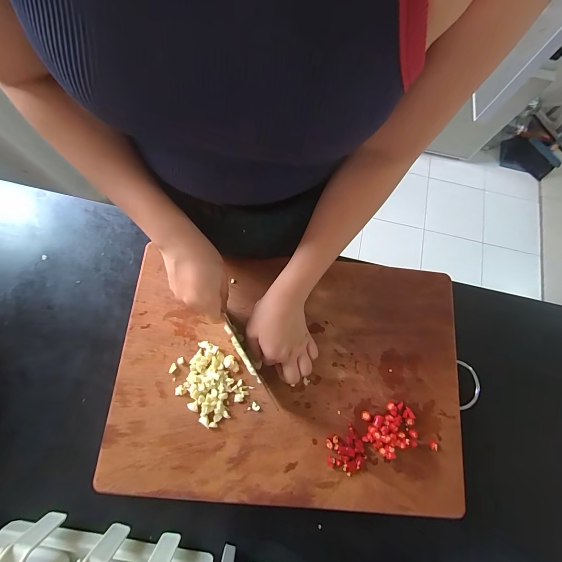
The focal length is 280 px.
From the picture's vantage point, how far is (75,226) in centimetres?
47.5

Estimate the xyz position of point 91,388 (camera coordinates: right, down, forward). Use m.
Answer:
(-0.278, 0.157, 0.415)

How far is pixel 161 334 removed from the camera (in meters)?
0.413

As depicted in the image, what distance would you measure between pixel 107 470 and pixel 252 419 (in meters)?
0.194

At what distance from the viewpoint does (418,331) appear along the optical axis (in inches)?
17.33

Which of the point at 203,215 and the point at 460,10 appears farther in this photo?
the point at 203,215

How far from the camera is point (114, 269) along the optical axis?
18.13 inches

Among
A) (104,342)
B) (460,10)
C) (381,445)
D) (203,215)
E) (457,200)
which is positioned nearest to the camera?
(460,10)

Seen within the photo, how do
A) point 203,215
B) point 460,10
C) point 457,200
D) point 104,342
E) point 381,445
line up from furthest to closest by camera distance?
point 457,200 > point 104,342 > point 381,445 > point 203,215 > point 460,10

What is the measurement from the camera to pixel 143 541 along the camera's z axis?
0.367 metres

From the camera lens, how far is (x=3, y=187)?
0.478 m

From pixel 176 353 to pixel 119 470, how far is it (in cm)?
16.0

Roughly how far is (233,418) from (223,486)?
8.1cm

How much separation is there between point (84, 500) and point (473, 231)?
1.666 m

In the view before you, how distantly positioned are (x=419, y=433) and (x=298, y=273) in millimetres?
287

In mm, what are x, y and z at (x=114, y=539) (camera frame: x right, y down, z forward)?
(-206, 319, 350)

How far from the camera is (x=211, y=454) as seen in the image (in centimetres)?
37.8

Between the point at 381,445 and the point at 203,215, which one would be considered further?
the point at 381,445

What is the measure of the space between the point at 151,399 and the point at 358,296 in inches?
13.24

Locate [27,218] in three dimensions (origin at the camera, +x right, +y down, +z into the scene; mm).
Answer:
(-421, -104, 471)

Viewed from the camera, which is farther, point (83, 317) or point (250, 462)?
point (83, 317)

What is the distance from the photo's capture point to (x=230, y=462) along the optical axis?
377 mm

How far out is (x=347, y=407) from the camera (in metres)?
0.404
